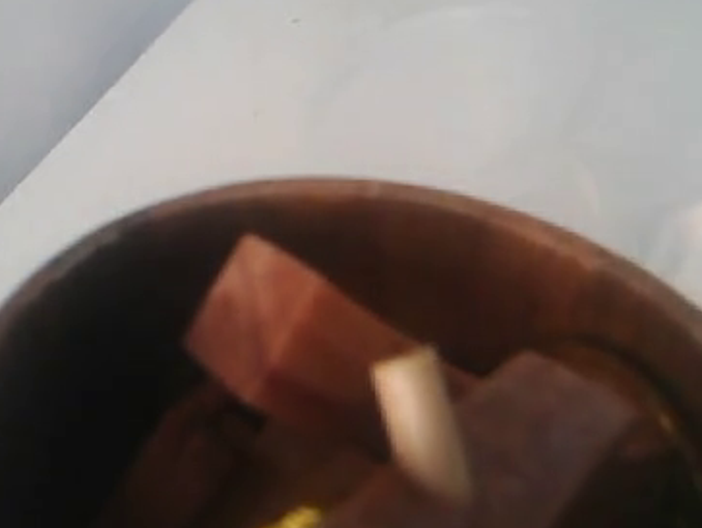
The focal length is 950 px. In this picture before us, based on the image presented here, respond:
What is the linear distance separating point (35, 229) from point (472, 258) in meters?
0.521

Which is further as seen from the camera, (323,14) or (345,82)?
(323,14)

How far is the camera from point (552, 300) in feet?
0.341

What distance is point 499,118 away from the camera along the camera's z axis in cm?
52.2

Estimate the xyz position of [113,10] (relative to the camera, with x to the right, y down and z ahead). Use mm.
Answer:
(-178, -190, 704)

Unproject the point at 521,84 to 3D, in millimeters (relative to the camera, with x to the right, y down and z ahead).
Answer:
(96, -101, 539)

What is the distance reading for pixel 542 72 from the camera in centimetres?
54.1

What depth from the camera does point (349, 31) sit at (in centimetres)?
62.7

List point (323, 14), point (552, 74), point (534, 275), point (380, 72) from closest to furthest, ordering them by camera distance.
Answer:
1. point (534, 275)
2. point (552, 74)
3. point (380, 72)
4. point (323, 14)

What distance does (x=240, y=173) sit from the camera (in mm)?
549

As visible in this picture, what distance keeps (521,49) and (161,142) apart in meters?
0.227

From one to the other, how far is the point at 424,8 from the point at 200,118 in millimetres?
164

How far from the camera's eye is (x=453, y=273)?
11.0 cm

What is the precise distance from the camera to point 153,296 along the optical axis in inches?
4.11

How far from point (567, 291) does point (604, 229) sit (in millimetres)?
355

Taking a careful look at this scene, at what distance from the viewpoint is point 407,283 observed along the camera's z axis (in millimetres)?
114

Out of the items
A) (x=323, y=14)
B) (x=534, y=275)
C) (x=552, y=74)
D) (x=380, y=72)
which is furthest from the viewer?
(x=323, y=14)

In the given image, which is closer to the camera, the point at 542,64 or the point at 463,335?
the point at 463,335

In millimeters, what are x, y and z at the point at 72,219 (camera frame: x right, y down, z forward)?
(-172, -27, 580)

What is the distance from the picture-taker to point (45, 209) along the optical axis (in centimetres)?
59.6

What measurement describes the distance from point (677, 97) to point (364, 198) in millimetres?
426

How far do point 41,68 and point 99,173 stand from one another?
117 millimetres

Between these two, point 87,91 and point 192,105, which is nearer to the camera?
point 192,105
